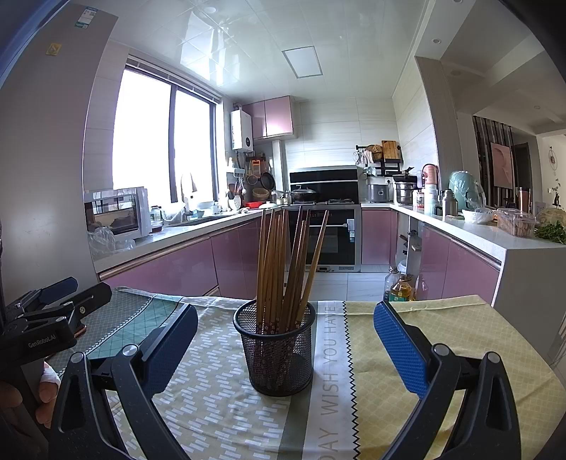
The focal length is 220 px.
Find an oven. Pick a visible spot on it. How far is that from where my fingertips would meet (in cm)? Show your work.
Where the fingertips would meet: pixel (285, 304), depth ≈ 12.9 cm
Oven: pixel (340, 253), depth ≈ 242.5 cm
Ahead = object depth − fingertip depth = 242.5 − 12.9 = 229.6 cm
Right of the fingertips ≈ 64.8 cm
Down from the fingertips ≈ 5.8 cm
Distance = √(ahead² + right² + down²) = √(229.6² + 64.8² + 5.8²) = 238.6 cm
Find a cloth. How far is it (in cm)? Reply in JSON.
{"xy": [356, 404], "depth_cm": 18.3}
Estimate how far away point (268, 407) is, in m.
0.194
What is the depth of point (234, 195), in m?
2.404
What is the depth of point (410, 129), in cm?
183.8
